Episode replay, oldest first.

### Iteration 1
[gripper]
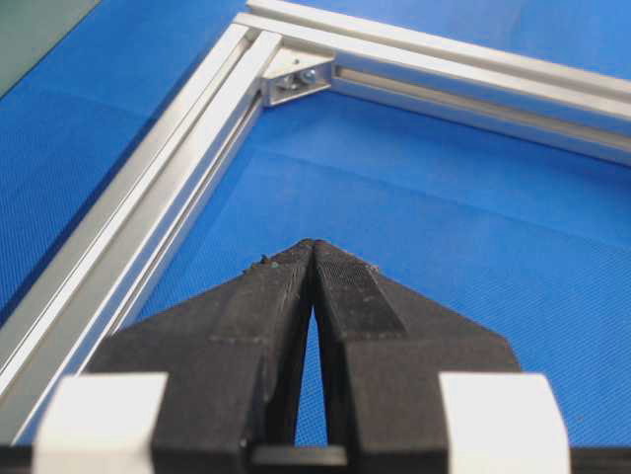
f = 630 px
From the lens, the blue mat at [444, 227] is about 29 centimetres away.
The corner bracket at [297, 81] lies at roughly 33 centimetres from the camera.

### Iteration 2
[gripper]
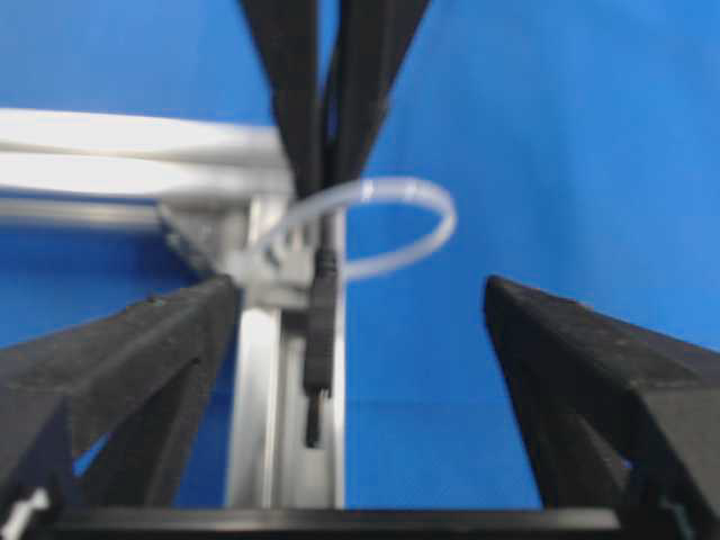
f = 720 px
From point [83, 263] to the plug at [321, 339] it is 11 centimetres.
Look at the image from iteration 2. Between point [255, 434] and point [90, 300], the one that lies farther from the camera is point [90, 300].
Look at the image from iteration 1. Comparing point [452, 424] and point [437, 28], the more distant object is point [437, 28].
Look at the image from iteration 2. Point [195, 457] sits 21 centimetres from the camera.
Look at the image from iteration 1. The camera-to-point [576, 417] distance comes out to 23 centimetres.
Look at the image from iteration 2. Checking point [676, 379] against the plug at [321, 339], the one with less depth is point [676, 379].
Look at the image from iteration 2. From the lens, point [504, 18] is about 33 centimetres away.
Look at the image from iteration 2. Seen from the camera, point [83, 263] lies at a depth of 24 centimetres.
